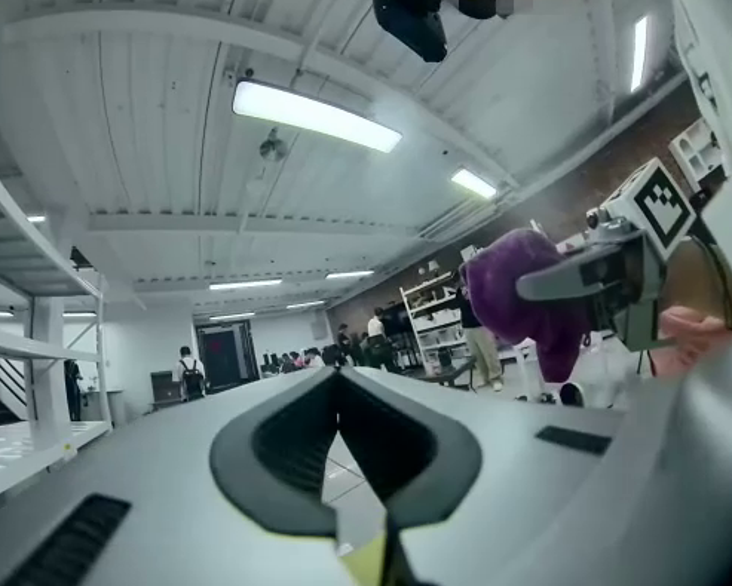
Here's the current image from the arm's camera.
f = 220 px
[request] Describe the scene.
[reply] This is a wide-angle view of a large indoor room with a white ceiling, bright lights and metal shelving. Several people are in the background. On the right, a second gripper with a black and white square marker holds a soft purple object.
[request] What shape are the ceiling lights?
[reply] The ceiling lights are long rectangles.
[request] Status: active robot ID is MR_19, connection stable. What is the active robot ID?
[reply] MR_19
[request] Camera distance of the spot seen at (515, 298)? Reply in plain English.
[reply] The spot seen at (515, 298) appears at a camera distance of 0.20 meters.
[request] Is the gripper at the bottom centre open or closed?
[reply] The gripper looks closed, with its finger tips meeting.
